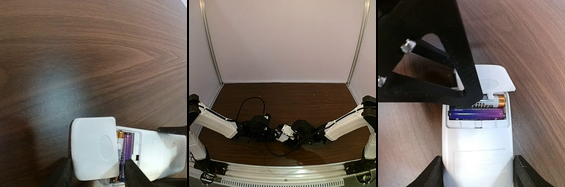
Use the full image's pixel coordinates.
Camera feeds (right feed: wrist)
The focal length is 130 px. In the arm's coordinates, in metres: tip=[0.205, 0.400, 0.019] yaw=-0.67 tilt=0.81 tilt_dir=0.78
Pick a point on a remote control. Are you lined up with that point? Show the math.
Remote control: pixel (476, 152)
Going straight down, the gripper lands at: (478, 163)
Gap right in the image ~ -0.002 m
Gap up in the image ~ 0.010 m
Image right, in the arm's axes = (cos(yaw), sin(yaw)) = (cos(-0.67), sin(-0.67)) = (0.784, -0.621)
Image up, in the arm's axes = (-sin(yaw), cos(yaw)) = (0.621, 0.784)
Move = gap right * image right + gap up * image up = -0.002 * (0.784, -0.621) + 0.010 * (0.621, 0.784) = (0.005, 0.009) m
New position = tip + move = (0.205, 0.400) + (0.005, 0.009) = (0.210, 0.409) m
Distance to move = sqrt(0.005**2 + 0.009**2) = 0.010 m
Lined up (within 0.02 m)? 0.010 < 0.02, so yes
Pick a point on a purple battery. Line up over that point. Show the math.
Purple battery: pixel (476, 113)
Going straight down, the gripper lands at: (478, 163)
Gap right in the image ~ -0.002 m
Gap up in the image ~ 0.038 m
Image right, in the arm's axes = (cos(yaw), sin(yaw)) = (cos(-0.67), sin(-0.67)) = (0.784, -0.621)
Image up, in the arm's axes = (-sin(yaw), cos(yaw)) = (0.621, 0.784)
Move = gap right * image right + gap up * image up = -0.002 * (0.784, -0.621) + 0.038 * (0.621, 0.784) = (0.022, 0.031) m
New position = tip + move = (0.205, 0.400) + (0.022, 0.031) = (0.227, 0.431) m
Distance to move = sqrt(0.022**2 + 0.031**2) = 0.038 m
Lined up to begin with (within 0.02 m)? 0.038 >= 0.02, so no
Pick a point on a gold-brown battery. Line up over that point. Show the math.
Gold-brown battery: pixel (498, 100)
Going straight down, the gripper lands at: (478, 163)
Gap right in the image ~ 0.015 m
Gap up in the image ~ 0.049 m
Image right, in the arm's axes = (cos(yaw), sin(yaw)) = (cos(-0.67), sin(-0.67)) = (0.784, -0.621)
Image up, in the arm's axes = (-sin(yaw), cos(yaw)) = (0.621, 0.784)
Move = gap right * image right + gap up * image up = 0.015 * (0.784, -0.621) + 0.049 * (0.621, 0.784) = (0.042, 0.029) m
New position = tip + move = (0.205, 0.400) + (0.042, 0.029) = (0.247, 0.429) m
Distance to move = sqrt(0.042**2 + 0.029**2) = 0.051 m
Lined up to begin with (within 0.02 m)? 0.051 >= 0.02, so no
